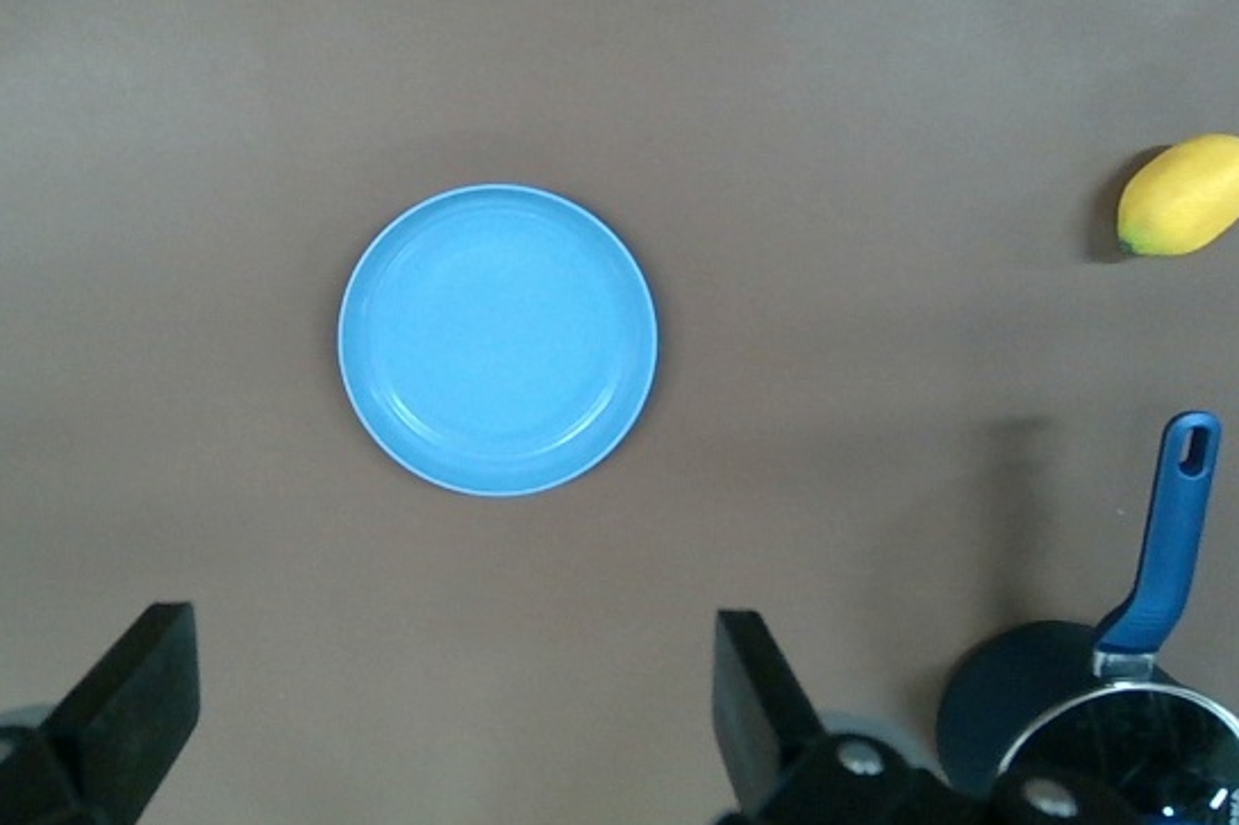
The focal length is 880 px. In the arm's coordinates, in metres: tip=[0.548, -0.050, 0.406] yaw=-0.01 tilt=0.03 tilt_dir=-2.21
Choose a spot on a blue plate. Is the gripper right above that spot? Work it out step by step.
Blue plate: pixel (499, 319)
Where the gripper would land: (510, 315)
Offset right in the image ~ -0.008 m
Offset up in the image ~ -0.003 m
Image right, in the arm's axes = (cos(yaw), sin(yaw)) = (cos(-0.01), sin(-0.01)) = (1.000, -0.010)
Image up, in the arm's axes = (-sin(yaw), cos(yaw)) = (0.010, 1.000)
Move = offset right * image right + offset up * image up = -0.008 * (1.000, -0.010) + (-0.003) * (0.010, 1.000) = (-0.008, -0.003) m
Goal = tip + move = (0.548, -0.050) + (-0.008, -0.003) = (0.540, -0.053) m
Length of the move = sqrt((-0.008)**2 + (-0.003)**2) = 0.009 m
Lined up (within 0.02 m)? 0.009 < 0.02, so yes
